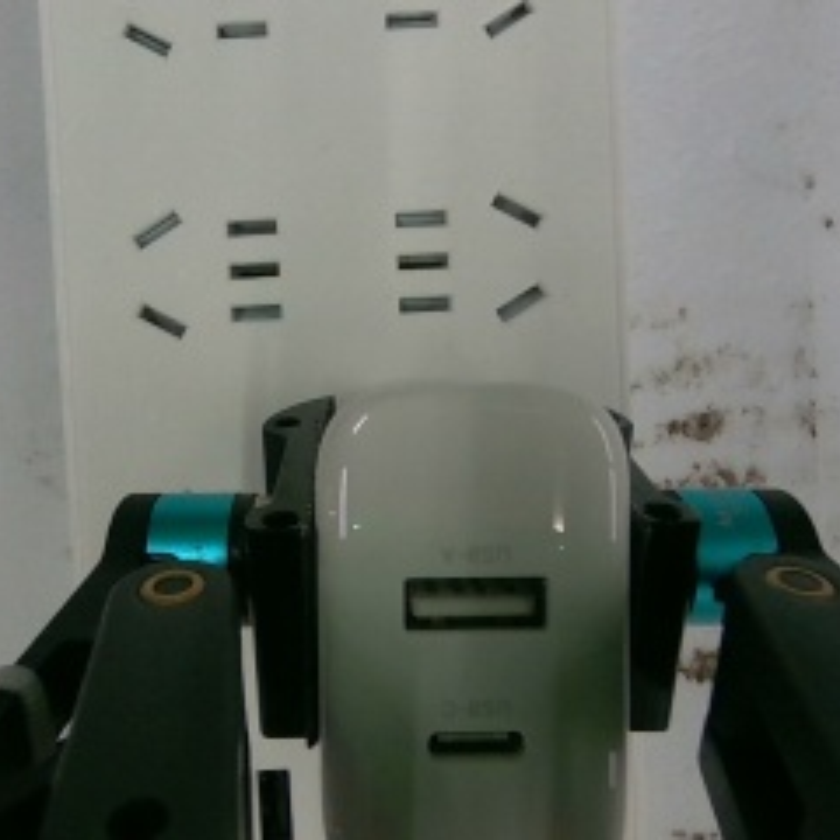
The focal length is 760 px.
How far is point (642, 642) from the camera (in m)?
0.080
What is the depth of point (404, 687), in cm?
7.5
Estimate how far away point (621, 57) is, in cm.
14.0
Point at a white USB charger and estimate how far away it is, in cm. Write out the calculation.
Location: (470, 614)
Edge pixels: (320, 612), (624, 612)
Apparent size = 624 - 320 = 304 px
Physical size ≈ 3.0 cm
Distance from the camera = focal length × physical size / apparent size = 760 × 3.0 / 304 = 7.5 cm
